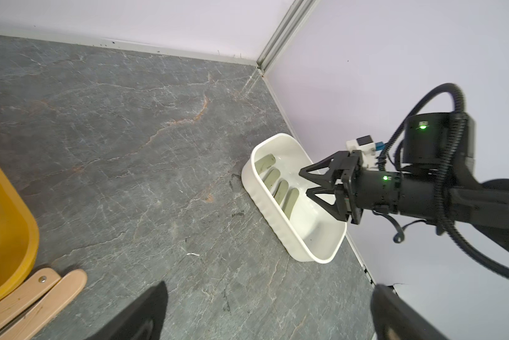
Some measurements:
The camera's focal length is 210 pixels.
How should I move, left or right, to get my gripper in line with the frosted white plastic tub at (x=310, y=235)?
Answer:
right
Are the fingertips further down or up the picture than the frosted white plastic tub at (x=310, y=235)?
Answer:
down
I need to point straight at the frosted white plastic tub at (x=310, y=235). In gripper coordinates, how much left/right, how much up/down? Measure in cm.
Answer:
10.9 right, then 23.2 down
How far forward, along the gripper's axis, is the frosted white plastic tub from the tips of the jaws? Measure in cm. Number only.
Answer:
30.6
